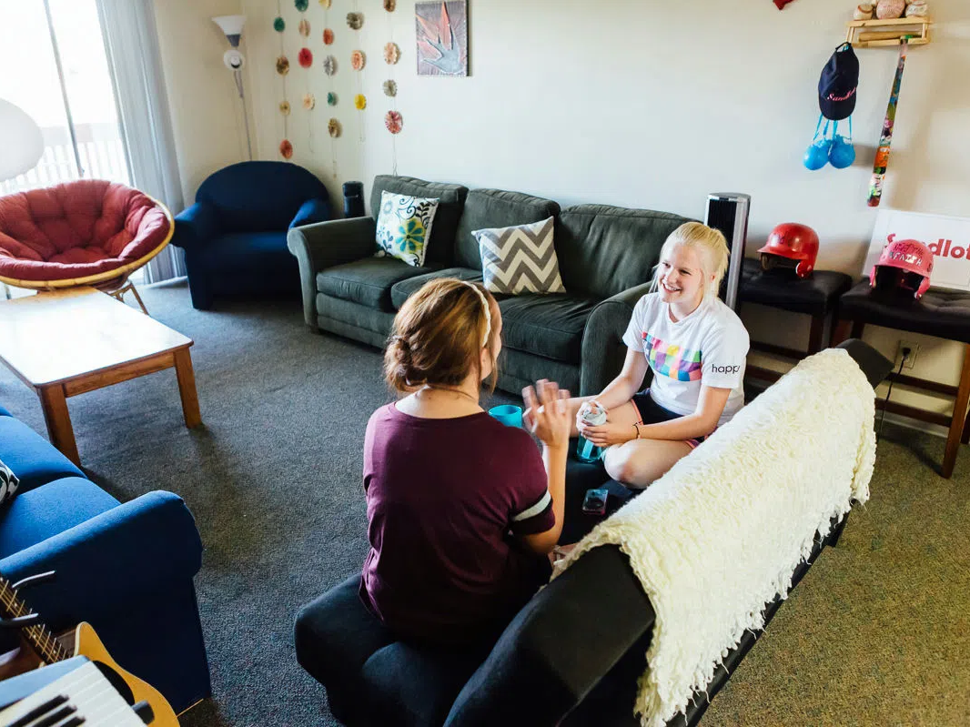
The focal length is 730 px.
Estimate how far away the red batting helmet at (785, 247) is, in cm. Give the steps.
Edges: (758, 250), (818, 250)
True span ~ 23.9 cm
Span in the image = 818 - 758 = 60 px
Depth = focal length * true span / span in the image = 730 * 23.9 / 60 = 290.8 cm
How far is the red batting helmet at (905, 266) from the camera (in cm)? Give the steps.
Edges: (871, 269), (930, 284)
True span ~ 22.6 cm
Span in the image = sqrt((930 - 871)**2 + (284 - 269)**2) = 61 px
Depth = focal length * true span / span in the image = 730 * 22.6 / 61 = 270.5 cm
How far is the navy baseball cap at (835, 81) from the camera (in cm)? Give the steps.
Edges: (845, 41), (835, 121)
True span ~ 30.0 cm
Span in the image = sqrt((845 - 835)**2 + (121 - 41)**2) = 81 px
Depth = focal length * true span / span in the image = 730 * 30.0 / 81 = 270.4 cm
